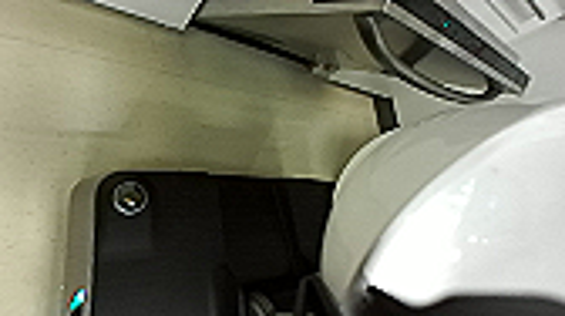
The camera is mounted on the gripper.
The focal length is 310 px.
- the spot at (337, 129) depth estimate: 1.325m
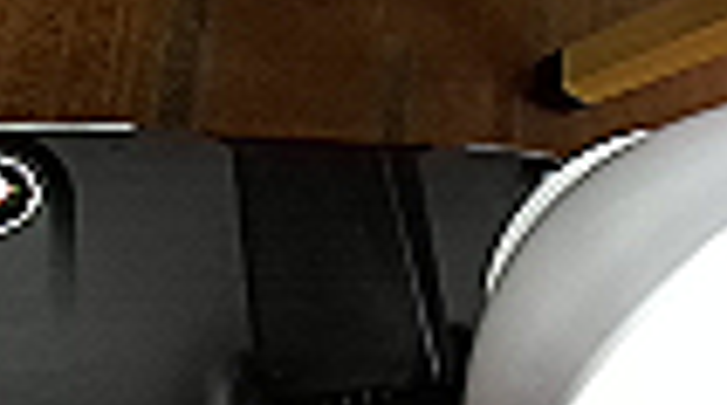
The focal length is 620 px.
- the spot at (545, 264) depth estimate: 0.127m
